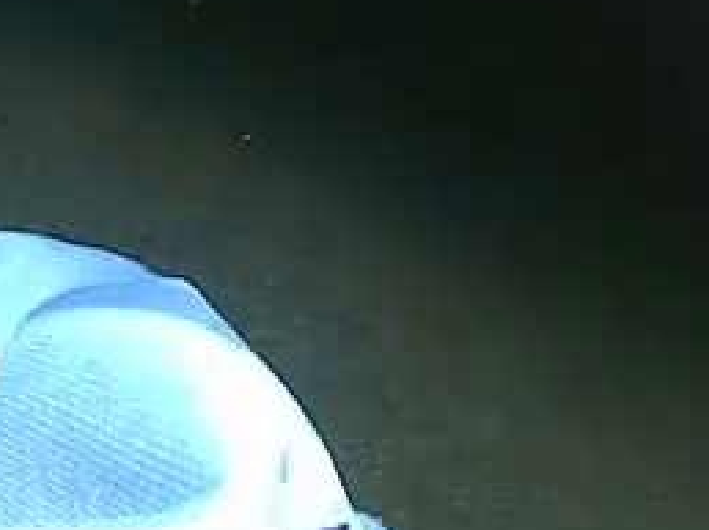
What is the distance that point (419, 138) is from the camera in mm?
357

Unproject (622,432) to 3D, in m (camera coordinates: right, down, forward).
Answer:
(0.070, 0.044, 0.328)

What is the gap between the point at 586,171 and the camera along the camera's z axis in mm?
359

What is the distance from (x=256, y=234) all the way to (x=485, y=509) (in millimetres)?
95

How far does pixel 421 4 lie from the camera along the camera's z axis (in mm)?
376

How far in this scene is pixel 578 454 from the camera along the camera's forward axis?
324mm

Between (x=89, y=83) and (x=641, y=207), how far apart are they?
0.158 metres

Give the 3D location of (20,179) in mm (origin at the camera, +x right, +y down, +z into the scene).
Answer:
(-91, -23, 338)

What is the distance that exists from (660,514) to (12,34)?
0.221 meters

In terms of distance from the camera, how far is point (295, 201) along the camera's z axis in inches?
13.57

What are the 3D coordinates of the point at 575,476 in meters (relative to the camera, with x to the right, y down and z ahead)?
(0.057, 0.054, 0.321)

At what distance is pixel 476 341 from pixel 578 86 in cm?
8.6

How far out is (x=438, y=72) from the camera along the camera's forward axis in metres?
0.367

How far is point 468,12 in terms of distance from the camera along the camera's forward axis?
0.376m

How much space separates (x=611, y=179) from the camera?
35.9 centimetres

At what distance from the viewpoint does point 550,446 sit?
32.4 cm

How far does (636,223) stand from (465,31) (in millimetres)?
75
